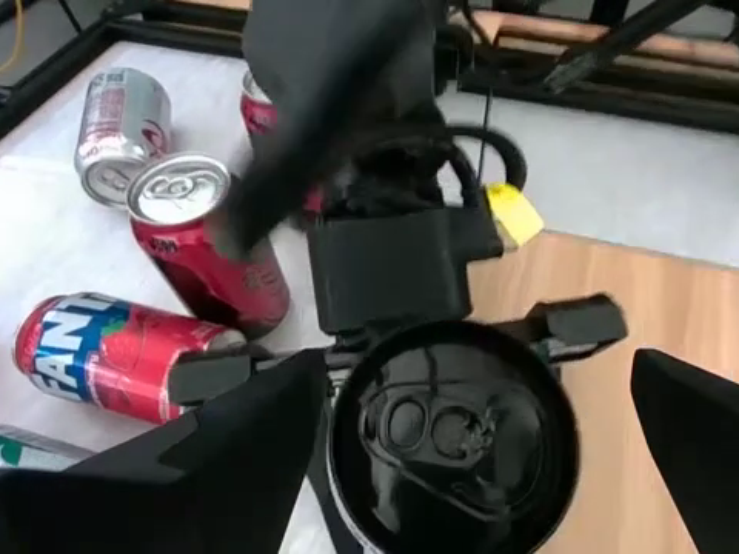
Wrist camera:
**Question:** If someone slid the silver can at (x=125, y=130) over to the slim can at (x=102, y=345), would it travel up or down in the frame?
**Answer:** Down.

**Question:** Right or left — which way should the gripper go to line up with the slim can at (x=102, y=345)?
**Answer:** Left.

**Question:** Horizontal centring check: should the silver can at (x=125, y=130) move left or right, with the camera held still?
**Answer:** Right.

